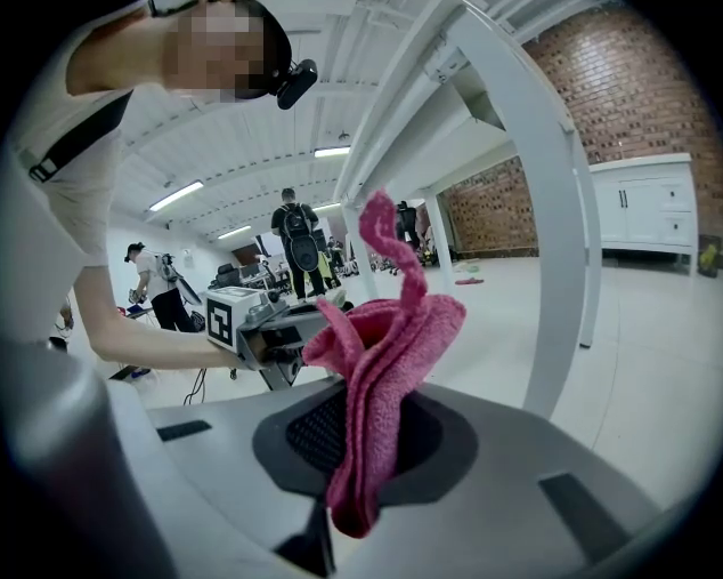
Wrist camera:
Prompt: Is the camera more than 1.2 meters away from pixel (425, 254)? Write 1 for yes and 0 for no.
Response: 1

